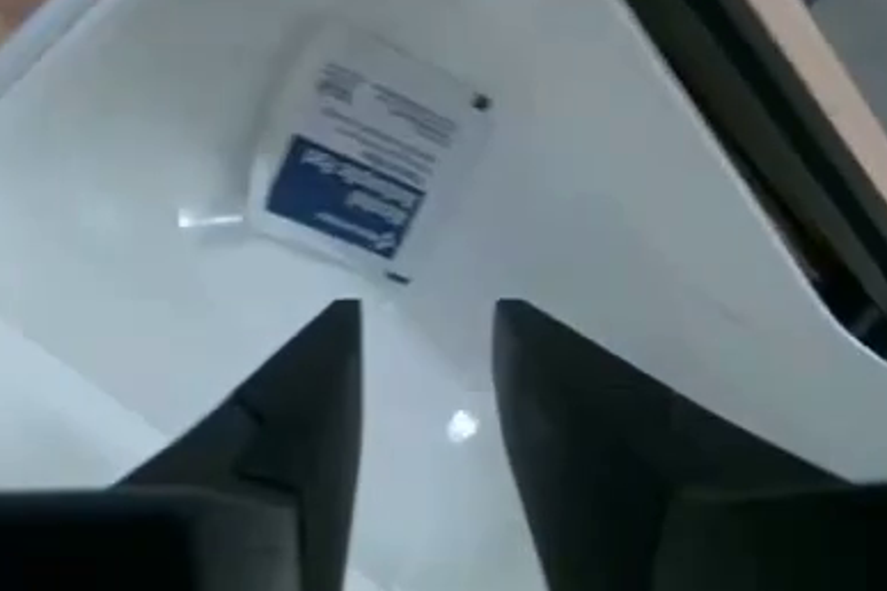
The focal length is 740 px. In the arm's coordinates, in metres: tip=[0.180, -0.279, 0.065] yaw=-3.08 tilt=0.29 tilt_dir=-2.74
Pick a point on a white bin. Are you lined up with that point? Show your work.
White bin: at (79, 200)
Going straight down, the gripper lands at: (329, 200)
Gap right in the picture: about -0.056 m
Gap up in the picture: about 0.003 m
Picture right, in the arm's axes = (cos(yaw), sin(yaw)) = (cos(-3.08), sin(-3.08)) = (-0.998, -0.062)
Picture up, in the arm's axes = (-sin(yaw), cos(yaw)) = (0.062, -0.998)
Move = gap right * picture right + gap up * picture up = -0.056 * (-0.998, -0.062) + 0.003 * (0.062, -0.998) = (0.056, 0.000) m
Target = tip + move = (0.180, -0.279) + (0.056, 0.000) = (0.236, -0.279) m
Distance to move = sqrt(0.056^2 + 0.000^2) = 0.056 m
Lined up (within 0.02 m)? 0.056 >= 0.02, so no
